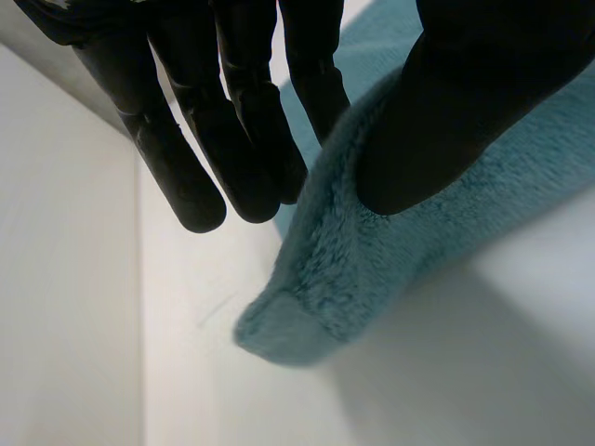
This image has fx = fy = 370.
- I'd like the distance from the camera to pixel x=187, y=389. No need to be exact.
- I'd estimate 0.28 m.
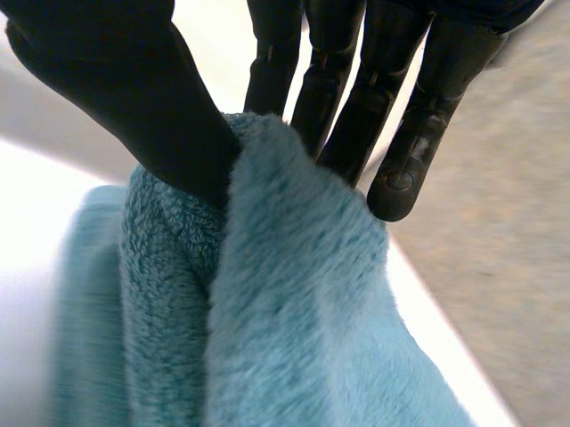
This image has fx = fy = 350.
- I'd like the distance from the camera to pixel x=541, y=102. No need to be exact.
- I'd estimate 0.63 m.
